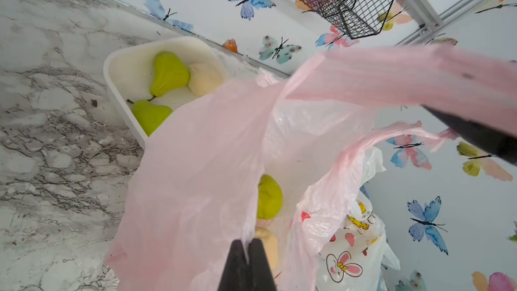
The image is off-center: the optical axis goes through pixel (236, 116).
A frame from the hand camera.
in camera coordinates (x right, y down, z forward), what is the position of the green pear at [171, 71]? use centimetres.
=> (-13.9, -9.5, 44.2)
